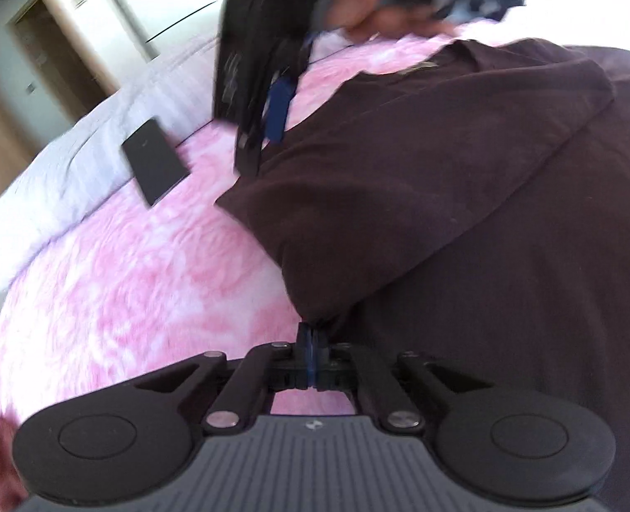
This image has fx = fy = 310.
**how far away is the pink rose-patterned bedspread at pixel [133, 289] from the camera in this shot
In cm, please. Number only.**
26.3

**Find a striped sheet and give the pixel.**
not in this picture

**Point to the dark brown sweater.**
[464, 207]

